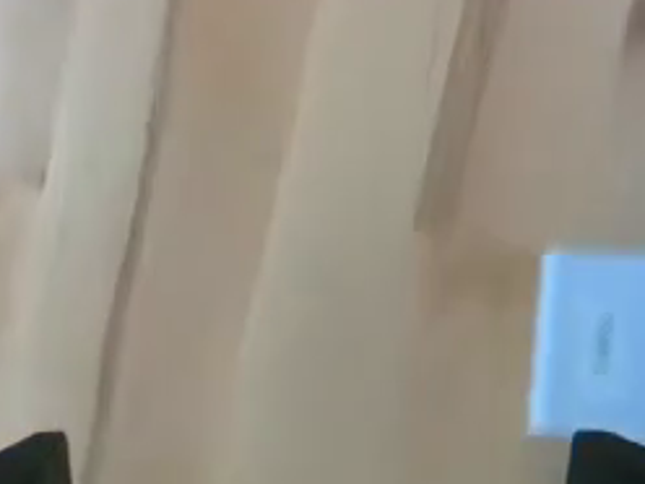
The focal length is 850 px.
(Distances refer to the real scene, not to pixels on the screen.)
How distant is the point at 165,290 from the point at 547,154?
0.418 feet

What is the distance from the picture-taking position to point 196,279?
0.28 m

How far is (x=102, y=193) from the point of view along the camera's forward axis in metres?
0.29

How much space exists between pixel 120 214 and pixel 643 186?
0.16 meters

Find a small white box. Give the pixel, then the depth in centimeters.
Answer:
(615,347), 21.3 centimeters

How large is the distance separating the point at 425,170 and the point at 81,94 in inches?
4.96

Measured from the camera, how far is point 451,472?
24.6 centimetres

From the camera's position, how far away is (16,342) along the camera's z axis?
0.30m

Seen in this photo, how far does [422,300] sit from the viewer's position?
25.2 centimetres

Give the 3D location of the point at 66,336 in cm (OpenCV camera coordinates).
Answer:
(-9.2, 3.4, 29.2)

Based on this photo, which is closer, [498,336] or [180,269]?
[498,336]

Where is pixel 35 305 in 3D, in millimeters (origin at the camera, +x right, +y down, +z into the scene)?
(-105, 23, 297)

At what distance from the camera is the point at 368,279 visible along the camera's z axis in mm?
258

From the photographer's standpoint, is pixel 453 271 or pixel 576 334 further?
pixel 453 271

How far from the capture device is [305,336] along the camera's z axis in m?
0.26

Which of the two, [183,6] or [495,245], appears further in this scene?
[183,6]

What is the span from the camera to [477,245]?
0.815 ft
